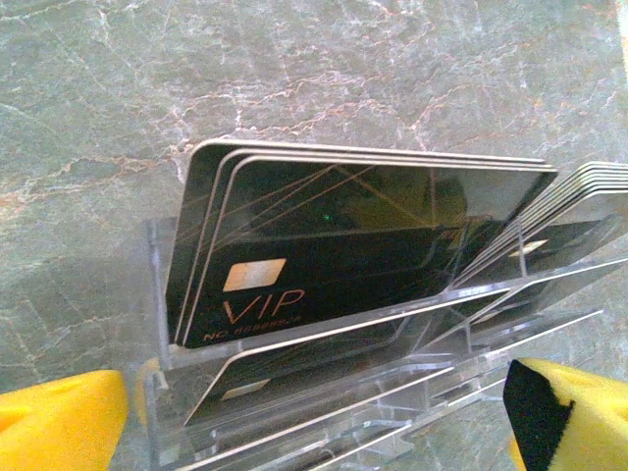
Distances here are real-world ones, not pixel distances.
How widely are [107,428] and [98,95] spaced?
118 millimetres

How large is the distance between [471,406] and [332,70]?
0.701 ft

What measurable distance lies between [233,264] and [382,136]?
17.3 centimetres

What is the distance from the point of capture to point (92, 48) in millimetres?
146

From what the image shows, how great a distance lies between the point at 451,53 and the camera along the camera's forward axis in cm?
26.5

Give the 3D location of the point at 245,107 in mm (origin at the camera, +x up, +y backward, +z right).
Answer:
(59, -177, -29)

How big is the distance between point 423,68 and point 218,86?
143mm

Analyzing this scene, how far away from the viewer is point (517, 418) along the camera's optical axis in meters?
0.089

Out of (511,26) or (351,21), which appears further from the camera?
(511,26)

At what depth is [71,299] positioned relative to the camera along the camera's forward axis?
5.25 inches

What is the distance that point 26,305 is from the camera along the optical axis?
12.7cm

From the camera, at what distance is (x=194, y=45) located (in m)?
0.168

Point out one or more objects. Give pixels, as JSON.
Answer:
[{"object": "clear stand", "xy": [158, 295]}]

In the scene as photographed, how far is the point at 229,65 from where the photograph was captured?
6.90 inches

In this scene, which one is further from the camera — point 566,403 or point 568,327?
point 568,327

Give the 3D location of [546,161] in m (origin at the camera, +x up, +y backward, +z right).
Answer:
(0.062, -0.316, 0.195)

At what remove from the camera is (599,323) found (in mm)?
331
